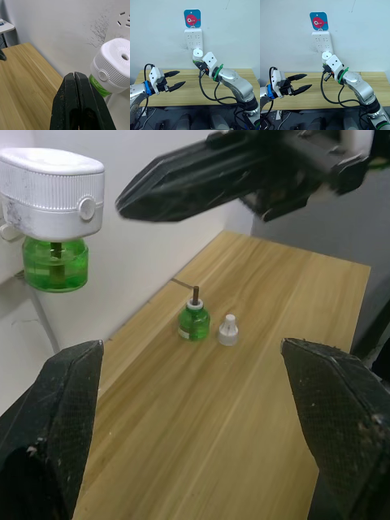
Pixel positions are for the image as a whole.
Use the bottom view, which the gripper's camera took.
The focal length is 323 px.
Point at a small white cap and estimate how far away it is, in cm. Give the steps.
Position in the image: (228, 331)
Edges: (228, 314), (228, 345)
Size in the image = 345 - 314 = 31 px
Actual size ≈ 4.1 cm
Distance = focal length · actual size / size in the image = 323 · 4.1 / 31 = 42.7 cm
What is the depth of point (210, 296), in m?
0.50
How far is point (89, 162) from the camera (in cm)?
18.0
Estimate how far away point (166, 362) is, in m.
0.41
